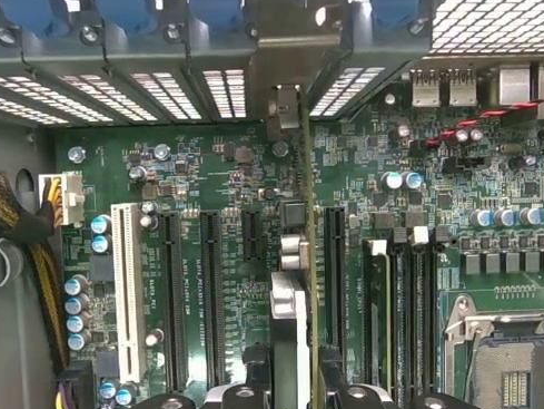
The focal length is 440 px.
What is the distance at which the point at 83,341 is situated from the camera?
213mm

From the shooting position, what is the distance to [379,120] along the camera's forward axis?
22.1 cm

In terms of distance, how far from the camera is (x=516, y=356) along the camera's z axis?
0.742ft

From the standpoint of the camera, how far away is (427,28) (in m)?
0.112

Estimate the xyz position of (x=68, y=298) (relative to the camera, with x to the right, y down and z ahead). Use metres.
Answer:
(-0.100, 0.046, 0.214)

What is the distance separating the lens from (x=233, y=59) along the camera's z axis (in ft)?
0.379

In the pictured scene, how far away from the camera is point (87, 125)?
0.211m

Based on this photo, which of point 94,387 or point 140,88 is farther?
point 94,387

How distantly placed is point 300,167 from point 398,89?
0.199 feet

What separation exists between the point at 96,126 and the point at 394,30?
15.8cm

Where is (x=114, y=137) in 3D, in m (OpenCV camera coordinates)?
(-0.078, -0.033, 0.216)

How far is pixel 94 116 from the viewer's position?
0.621ft

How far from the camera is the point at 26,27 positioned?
0.100 meters

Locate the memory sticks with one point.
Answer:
(381, 298)

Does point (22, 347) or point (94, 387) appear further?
point (94, 387)

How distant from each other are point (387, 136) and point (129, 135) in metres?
0.129

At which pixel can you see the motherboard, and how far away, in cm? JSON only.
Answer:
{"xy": [227, 176], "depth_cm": 21.9}

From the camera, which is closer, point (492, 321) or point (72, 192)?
point (72, 192)

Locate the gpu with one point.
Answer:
(292, 332)
